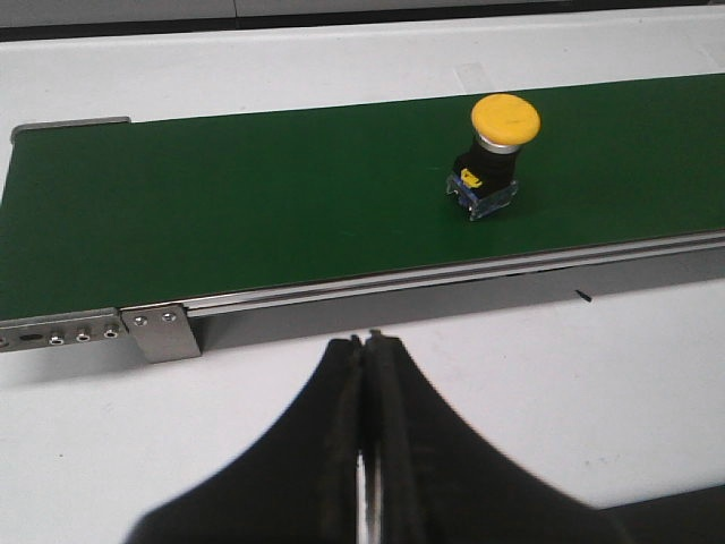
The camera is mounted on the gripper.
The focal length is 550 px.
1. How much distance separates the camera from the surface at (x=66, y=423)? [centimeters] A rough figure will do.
Around 34 centimeters.
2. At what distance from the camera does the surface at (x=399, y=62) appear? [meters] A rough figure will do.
0.56 meters, roughly.
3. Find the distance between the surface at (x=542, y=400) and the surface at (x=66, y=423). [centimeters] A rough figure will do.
Just about 30 centimeters.
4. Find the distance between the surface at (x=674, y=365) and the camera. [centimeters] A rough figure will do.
The camera is 39 centimeters from the surface at (x=674, y=365).
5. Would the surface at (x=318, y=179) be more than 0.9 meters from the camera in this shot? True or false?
false
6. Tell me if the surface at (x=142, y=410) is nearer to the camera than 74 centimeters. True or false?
true
